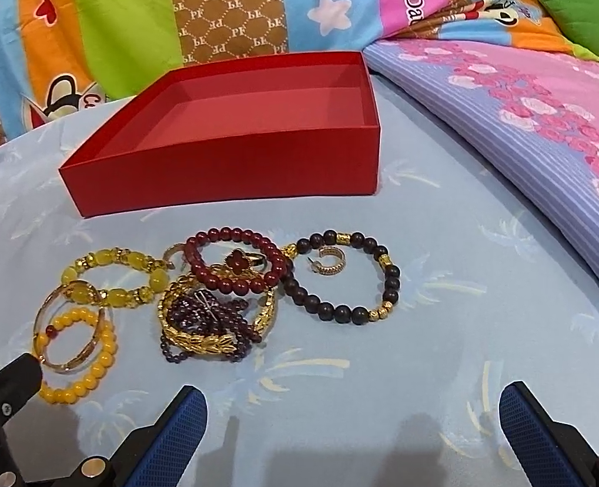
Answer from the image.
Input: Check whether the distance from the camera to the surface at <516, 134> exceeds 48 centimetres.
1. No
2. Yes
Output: 1
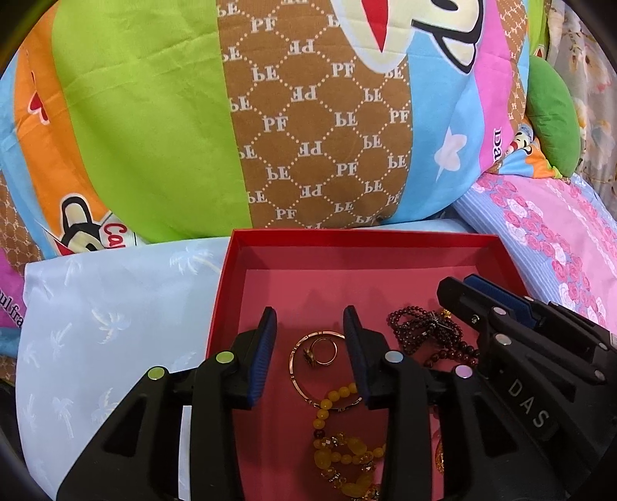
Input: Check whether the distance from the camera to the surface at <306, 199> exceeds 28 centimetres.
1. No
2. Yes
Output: 1
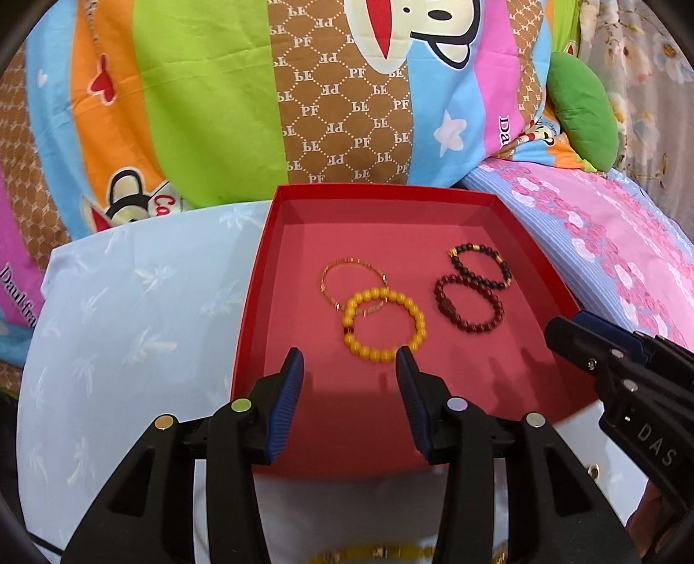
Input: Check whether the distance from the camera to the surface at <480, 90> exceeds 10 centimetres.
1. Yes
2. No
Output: 1
